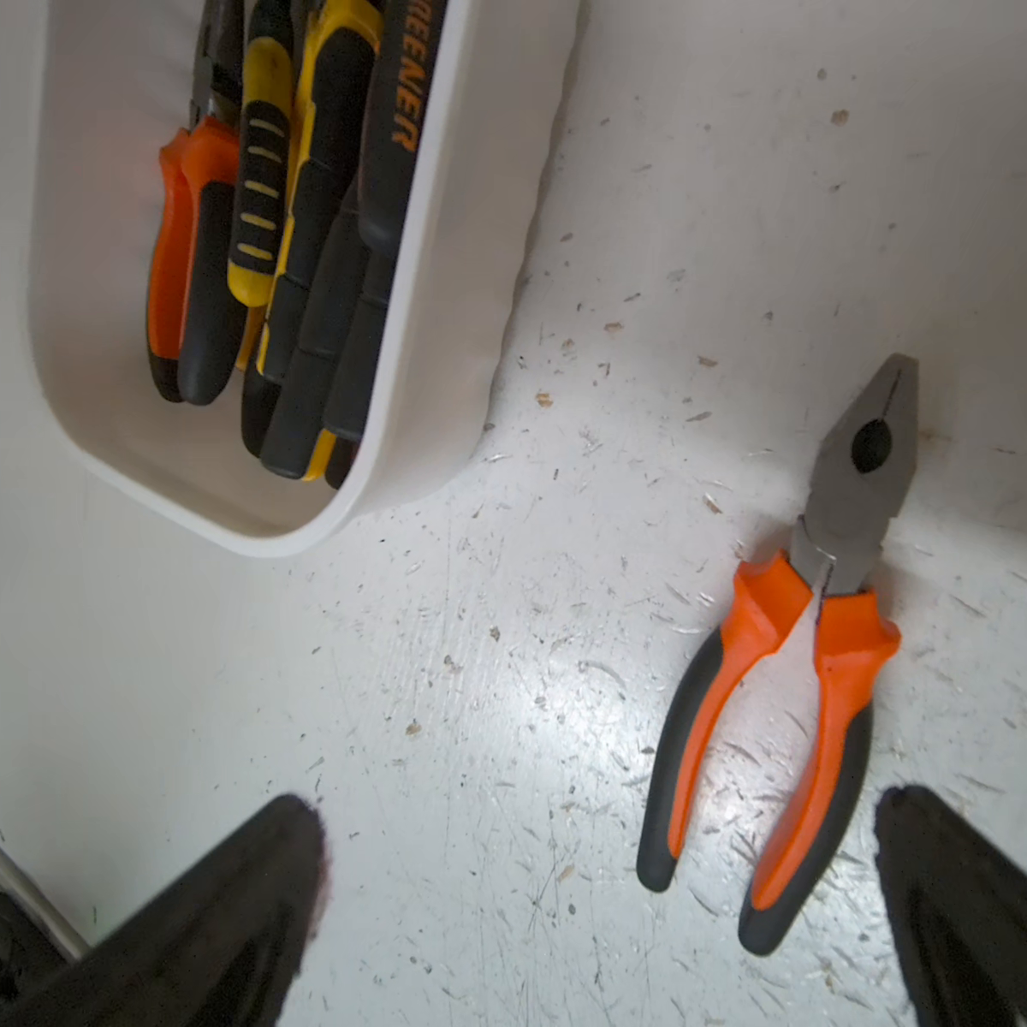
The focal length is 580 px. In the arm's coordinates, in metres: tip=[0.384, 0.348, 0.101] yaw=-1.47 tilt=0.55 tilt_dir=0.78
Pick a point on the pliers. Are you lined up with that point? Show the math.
Pliers: pixel (869, 447)
Going straight down, the gripper lands at: (686, 683)
Error right in the image ~ 0.046 m
Error up in the image ~ 0.063 m
Image right, in the arm's axes = (cos(yaw), sin(yaw)) = (cos(-1.47), sin(-1.47)) = (0.101, -0.995)
Image up, in the arm's axes = (-sin(yaw), cos(yaw)) = (0.995, 0.101)
Move = error right * image right + error up * image up = 0.046 * (0.101, -0.995) + 0.063 * (0.995, 0.101) = (0.067, -0.039) m
Goal = tip + move = (0.384, 0.348) + (0.067, -0.039) = (0.451, 0.309) m
Distance to move = sqrt(0.067**2 + (-0.039)**2) = 0.078 m
Lined up (within 0.02 m)? 0.078 >= 0.02, so no
